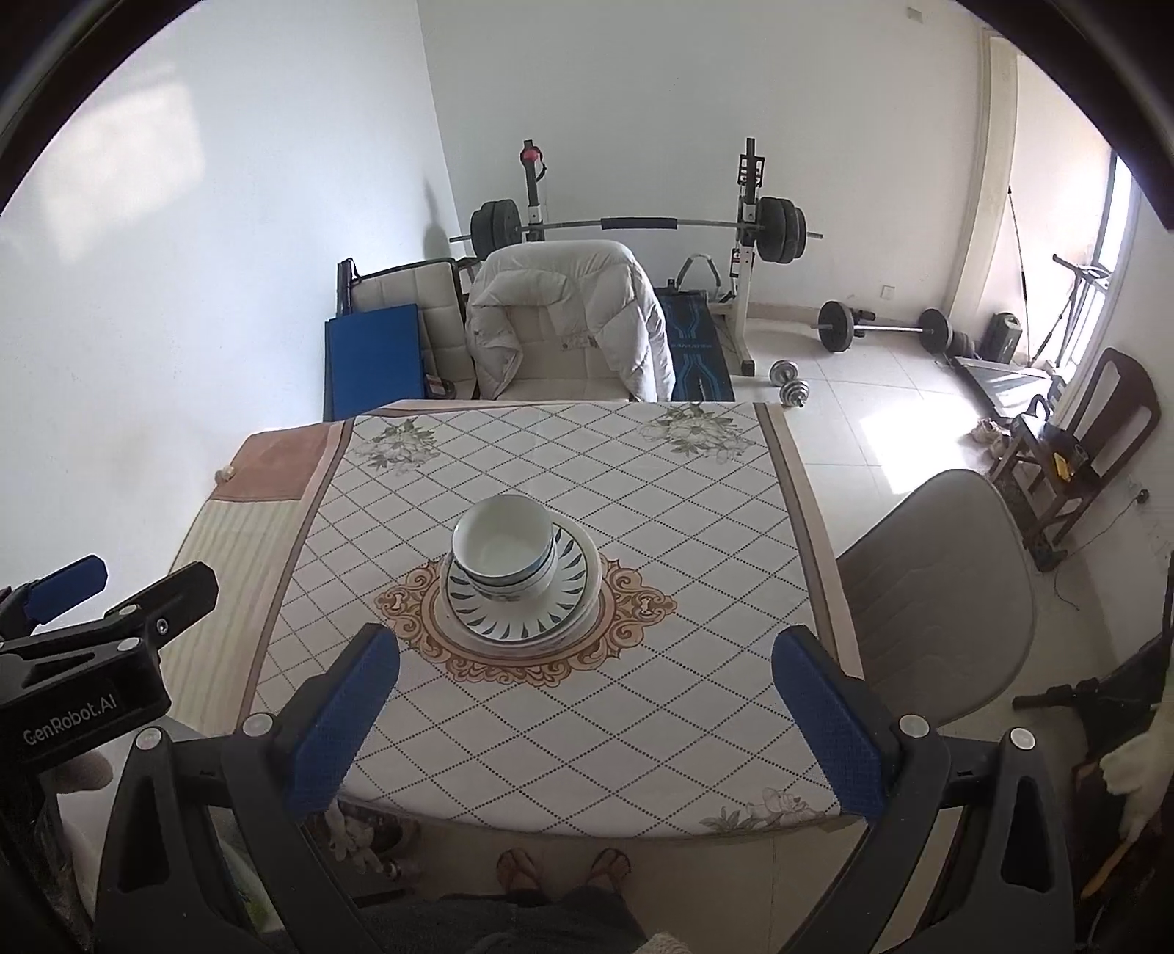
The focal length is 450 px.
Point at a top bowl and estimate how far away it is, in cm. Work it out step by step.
Location: (503, 538)
Edges: (453, 540), (552, 540)
Apparent size = 552 - 453 = 99 px
Actual size ≈ 11.5 cm
Distance = focal length * actual size / apparent size = 450 * 11.5 / 99 = 52.3 cm
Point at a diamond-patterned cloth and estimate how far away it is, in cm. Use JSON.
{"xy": [679, 737], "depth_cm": 44.6}
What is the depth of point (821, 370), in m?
2.03
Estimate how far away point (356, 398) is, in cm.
122.3
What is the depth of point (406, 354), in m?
1.25
